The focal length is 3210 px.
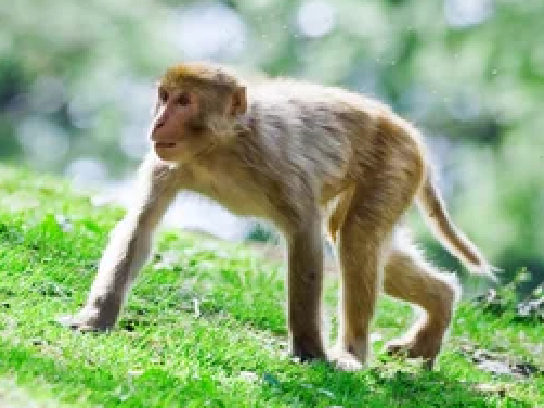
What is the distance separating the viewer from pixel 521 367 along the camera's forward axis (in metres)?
17.4

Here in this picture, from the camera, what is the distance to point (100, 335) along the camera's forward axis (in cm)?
1471

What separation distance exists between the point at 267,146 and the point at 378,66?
27.0 meters

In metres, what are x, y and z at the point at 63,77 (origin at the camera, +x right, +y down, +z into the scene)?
(-3.34, -2.03, 51.51)

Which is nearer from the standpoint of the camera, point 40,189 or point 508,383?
point 508,383

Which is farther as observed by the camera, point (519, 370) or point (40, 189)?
point (40, 189)

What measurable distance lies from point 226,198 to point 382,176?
3.08ft

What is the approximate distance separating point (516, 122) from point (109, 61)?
29.7 feet

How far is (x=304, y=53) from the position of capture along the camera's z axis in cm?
4310

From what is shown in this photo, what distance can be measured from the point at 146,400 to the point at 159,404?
71mm

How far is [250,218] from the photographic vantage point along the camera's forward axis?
15825mm

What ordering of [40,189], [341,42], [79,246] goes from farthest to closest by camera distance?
[341,42] → [40,189] → [79,246]

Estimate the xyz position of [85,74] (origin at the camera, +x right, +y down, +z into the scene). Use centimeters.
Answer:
(-292, -202, 5024)

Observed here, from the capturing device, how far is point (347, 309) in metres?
15.7

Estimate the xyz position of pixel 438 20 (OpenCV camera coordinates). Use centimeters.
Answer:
(206, -227, 3984)

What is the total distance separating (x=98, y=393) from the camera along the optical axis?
12646 millimetres

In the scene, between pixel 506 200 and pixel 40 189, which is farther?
pixel 506 200

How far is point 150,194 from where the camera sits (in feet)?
50.6

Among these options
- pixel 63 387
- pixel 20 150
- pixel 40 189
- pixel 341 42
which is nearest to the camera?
pixel 63 387

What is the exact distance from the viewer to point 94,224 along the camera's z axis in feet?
63.0

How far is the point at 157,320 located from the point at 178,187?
85 centimetres

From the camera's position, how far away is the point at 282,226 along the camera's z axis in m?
15.4

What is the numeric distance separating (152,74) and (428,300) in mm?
33231
